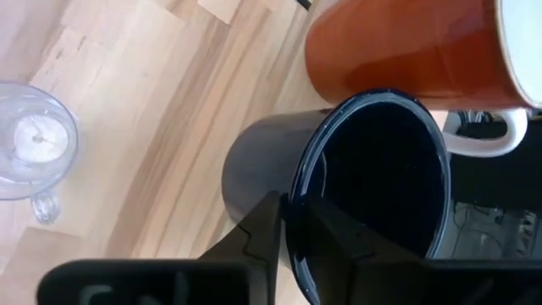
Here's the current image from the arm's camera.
Where would you grab the orange-brown mug at (449,50), its left or right side, to pull it out toward the nearest side edge of the image? -> right
Which vertical rule-of-thirds line is the orange-brown mug at (449,50) nearer to: right or left? -> right
If a fog effect that thickens with distance were added to this image, which of the orange-brown mug at (449,50) or the white handle at (483,148) would look more washed out? -> the white handle
